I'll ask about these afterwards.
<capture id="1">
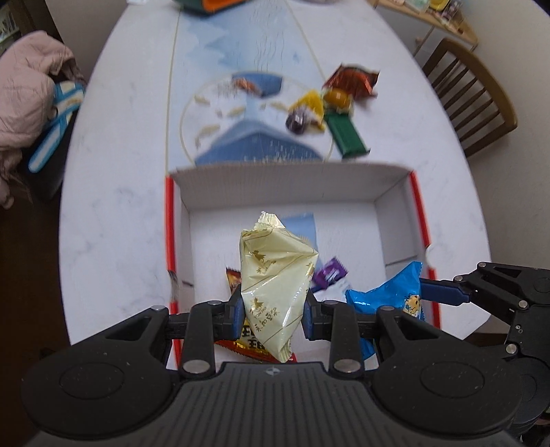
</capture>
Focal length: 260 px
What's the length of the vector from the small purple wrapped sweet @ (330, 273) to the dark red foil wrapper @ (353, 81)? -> I'd say 13.3 inches.
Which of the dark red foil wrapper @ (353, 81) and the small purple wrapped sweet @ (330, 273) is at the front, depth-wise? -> The small purple wrapped sweet is closer to the camera.
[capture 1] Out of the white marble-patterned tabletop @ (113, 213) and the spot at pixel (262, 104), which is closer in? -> That's the white marble-patterned tabletop @ (113, 213).
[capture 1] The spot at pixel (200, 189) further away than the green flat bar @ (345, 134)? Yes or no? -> No.
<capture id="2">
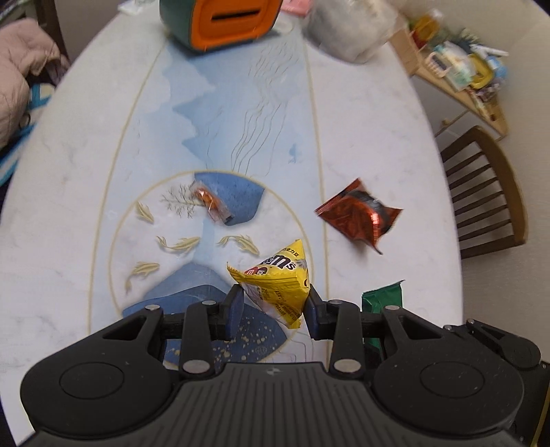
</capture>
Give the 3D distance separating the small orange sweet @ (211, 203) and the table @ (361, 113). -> 13.3 inches or so.
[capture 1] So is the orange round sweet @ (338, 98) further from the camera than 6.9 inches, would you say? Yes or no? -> Yes.
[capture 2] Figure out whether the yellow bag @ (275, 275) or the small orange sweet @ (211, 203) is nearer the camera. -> The yellow bag.
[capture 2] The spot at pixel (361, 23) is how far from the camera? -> About 15.0 inches from the camera.
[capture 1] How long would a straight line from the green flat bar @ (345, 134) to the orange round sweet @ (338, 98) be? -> They're about 2.7 inches apart.
